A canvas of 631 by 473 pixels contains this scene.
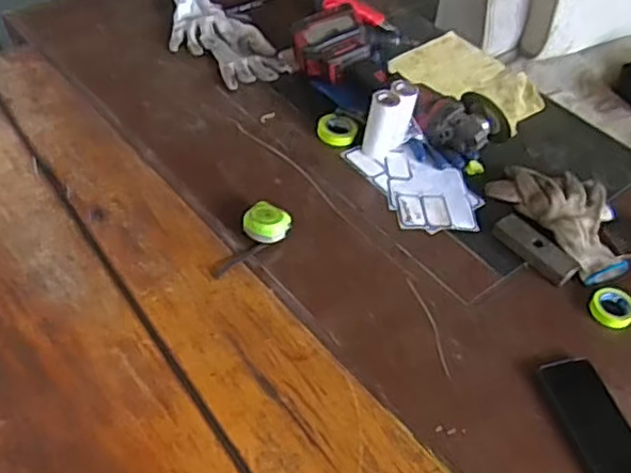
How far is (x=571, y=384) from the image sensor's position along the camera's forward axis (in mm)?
838

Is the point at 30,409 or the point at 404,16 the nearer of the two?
the point at 30,409

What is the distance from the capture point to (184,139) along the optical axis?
42.58 inches

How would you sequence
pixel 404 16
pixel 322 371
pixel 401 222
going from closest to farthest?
pixel 322 371, pixel 401 222, pixel 404 16

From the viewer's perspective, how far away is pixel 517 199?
1058 millimetres

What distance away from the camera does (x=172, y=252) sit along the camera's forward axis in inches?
36.32

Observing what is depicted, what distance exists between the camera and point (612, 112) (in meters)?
1.794

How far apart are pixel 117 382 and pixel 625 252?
29.77 inches

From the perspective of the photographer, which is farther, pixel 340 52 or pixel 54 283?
pixel 340 52

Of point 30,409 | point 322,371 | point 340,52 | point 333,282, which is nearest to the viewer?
point 30,409

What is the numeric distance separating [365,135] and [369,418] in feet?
1.633

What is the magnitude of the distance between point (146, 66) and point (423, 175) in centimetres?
53.0

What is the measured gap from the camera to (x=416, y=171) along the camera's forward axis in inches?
43.87

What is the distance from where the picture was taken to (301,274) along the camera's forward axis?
36.03 inches

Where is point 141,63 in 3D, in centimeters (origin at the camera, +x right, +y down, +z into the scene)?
(-31.5, -31.2, 122.0)

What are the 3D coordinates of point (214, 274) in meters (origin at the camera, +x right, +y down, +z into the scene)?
(-0.137, 0.052, 0.901)

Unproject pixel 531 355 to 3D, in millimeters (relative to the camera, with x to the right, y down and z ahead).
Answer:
(273, 151, 871)

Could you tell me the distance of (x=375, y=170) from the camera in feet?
3.586

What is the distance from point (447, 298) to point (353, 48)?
529 millimetres

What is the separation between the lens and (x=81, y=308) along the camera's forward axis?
837 mm

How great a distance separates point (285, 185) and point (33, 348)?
438 mm

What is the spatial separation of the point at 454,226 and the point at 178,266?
41.5 centimetres
